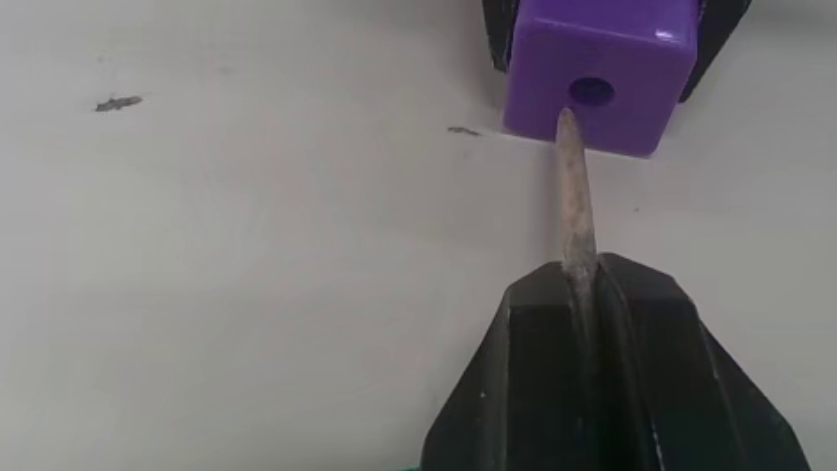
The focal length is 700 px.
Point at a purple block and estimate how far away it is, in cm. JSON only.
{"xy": [604, 34], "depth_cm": 10.8}
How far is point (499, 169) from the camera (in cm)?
12.6
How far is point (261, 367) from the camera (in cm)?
10.4
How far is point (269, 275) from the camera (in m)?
0.111
